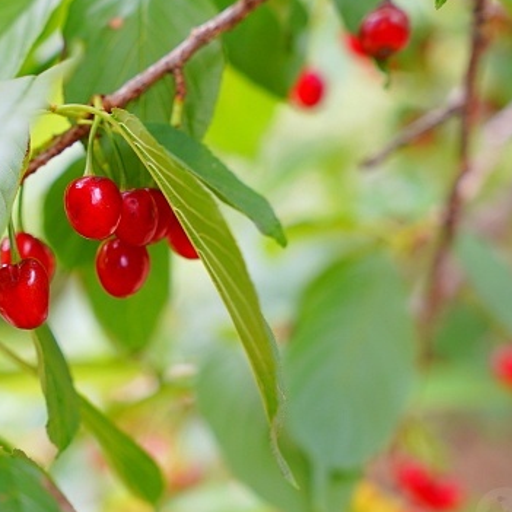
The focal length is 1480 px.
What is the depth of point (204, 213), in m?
0.37
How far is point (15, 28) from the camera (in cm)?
44.3
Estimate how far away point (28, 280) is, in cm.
37.7
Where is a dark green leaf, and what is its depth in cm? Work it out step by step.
Position in the image: (215, 256)
Edges: (118, 110), (285, 466)
Span in the image = √((285 − 118)² + (466 − 110)²) = 393 px
Physical span ≈ 9.8 cm
Depth = focal length × physical span ÷ span in the image = 1480 × 9.8 ÷ 393 = 36.9 cm
